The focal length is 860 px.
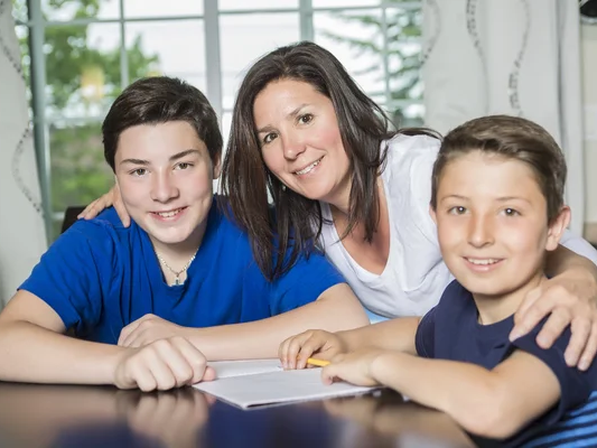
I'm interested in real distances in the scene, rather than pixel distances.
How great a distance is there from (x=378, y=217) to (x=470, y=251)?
25.2 inches

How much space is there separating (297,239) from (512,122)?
2.08 ft

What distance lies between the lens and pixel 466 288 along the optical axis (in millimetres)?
1183

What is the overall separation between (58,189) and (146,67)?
6.10 ft

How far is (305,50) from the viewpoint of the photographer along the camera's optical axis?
1679mm

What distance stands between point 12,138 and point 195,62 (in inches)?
68.6

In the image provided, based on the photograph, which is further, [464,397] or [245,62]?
[245,62]

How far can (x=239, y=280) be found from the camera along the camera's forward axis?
168cm

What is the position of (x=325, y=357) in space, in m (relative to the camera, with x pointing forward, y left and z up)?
(1.20, -0.04, -0.19)

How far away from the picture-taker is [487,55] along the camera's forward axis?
2.90 meters

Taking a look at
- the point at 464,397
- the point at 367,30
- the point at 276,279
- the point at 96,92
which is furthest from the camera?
the point at 96,92

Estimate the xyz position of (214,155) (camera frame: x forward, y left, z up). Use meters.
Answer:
(1.70, 0.17, 0.14)

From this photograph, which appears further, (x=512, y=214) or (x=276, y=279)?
(x=276, y=279)

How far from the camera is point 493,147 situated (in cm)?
112

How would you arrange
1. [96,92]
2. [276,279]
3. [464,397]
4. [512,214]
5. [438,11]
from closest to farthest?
[464,397], [512,214], [276,279], [438,11], [96,92]

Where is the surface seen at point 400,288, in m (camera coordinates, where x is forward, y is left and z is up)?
(1.66, -0.20, -0.12)

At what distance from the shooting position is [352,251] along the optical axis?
1.73 meters

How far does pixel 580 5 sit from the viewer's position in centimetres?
297

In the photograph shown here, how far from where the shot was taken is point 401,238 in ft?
5.43

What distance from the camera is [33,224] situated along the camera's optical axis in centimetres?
300

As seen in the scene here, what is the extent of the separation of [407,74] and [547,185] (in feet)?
11.0

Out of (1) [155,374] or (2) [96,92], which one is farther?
(2) [96,92]

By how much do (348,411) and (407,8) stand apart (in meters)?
2.61
